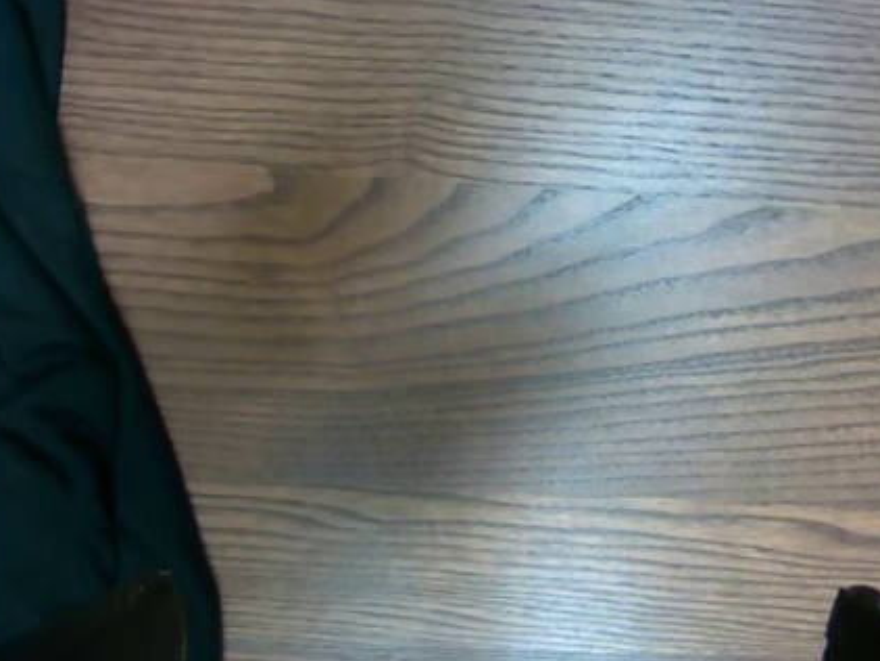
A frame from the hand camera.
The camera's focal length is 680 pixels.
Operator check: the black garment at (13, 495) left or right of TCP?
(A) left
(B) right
(A)
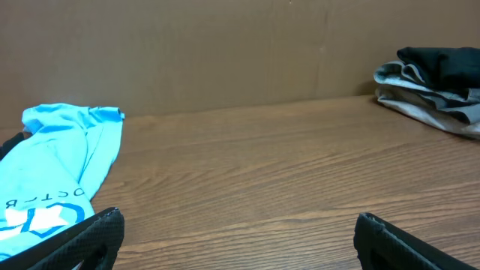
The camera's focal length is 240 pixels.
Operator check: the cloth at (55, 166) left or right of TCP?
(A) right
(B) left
(B)
